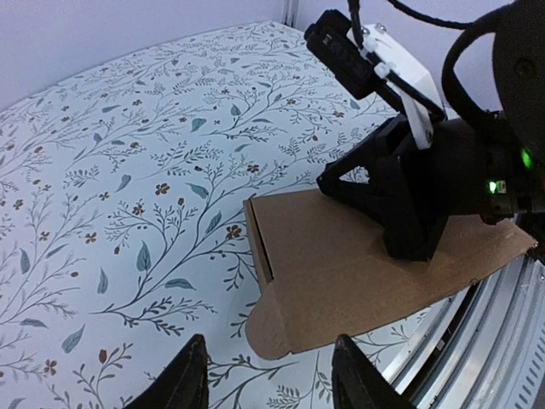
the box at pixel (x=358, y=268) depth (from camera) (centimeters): 16.0
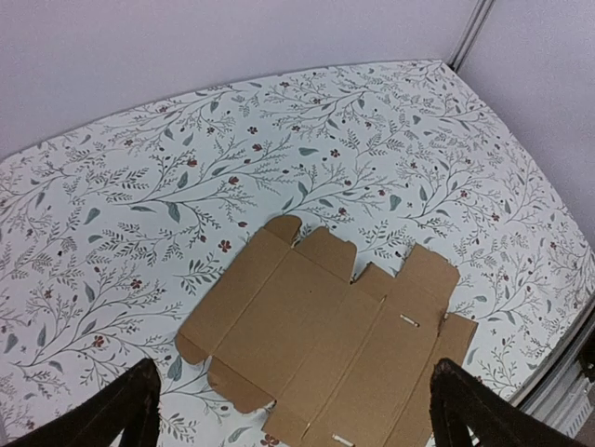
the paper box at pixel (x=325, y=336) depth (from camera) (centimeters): 36.4
